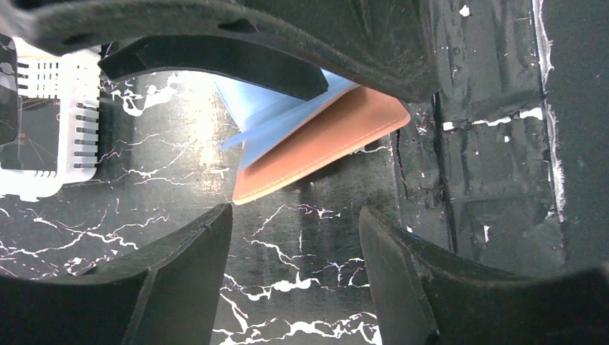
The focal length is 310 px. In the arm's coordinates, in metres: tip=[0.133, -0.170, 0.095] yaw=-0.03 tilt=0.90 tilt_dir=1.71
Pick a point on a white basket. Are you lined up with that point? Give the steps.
White basket: at (36, 183)
Where the gripper would land, going straight down: (318, 199)
Error right in the image ~ -0.220 m
Error up in the image ~ 0.011 m
Image right, in the arm's axes = (cos(yaw), sin(yaw)) = (cos(-0.03), sin(-0.03)) = (1.000, -0.030)
Image up, in the arm's axes = (-sin(yaw), cos(yaw)) = (0.030, 1.000)
Move = error right * image right + error up * image up = -0.220 * (1.000, -0.030) + 0.011 * (0.030, 1.000) = (-0.220, 0.018) m
Goal = tip + move = (0.133, -0.170) + (-0.220, 0.018) = (-0.087, -0.152) m
Length of the move = sqrt((-0.220)**2 + 0.018**2) = 0.221 m
Lined up (within 0.02 m)? 0.221 >= 0.02, so no
